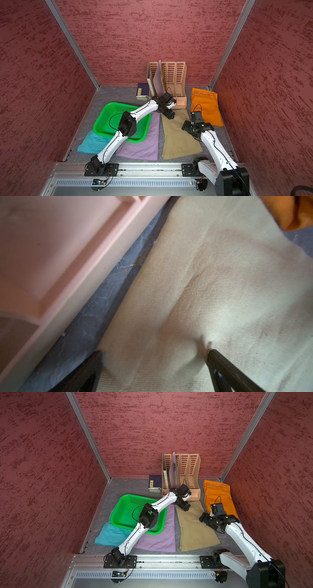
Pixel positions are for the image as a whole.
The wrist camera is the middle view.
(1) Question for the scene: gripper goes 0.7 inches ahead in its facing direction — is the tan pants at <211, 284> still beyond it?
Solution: yes
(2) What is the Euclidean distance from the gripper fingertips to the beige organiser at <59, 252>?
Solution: 10.7 centimeters, roughly.
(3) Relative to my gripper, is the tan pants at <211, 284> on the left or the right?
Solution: From what I can see, right.
